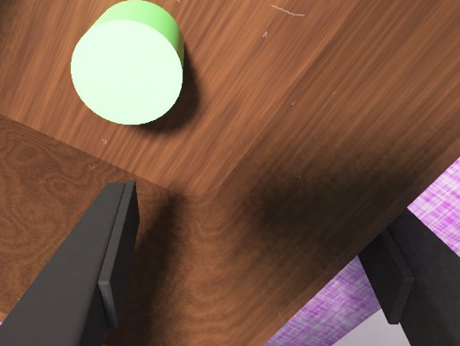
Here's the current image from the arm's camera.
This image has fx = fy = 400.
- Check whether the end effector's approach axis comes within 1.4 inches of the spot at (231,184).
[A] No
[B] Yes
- [B]
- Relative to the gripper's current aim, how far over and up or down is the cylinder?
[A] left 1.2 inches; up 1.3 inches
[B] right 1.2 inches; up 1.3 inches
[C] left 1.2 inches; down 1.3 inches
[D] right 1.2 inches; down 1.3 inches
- [A]
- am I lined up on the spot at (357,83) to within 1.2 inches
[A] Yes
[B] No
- [B]
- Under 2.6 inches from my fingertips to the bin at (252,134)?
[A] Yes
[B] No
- [A]
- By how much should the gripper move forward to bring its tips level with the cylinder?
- 0.8 inches
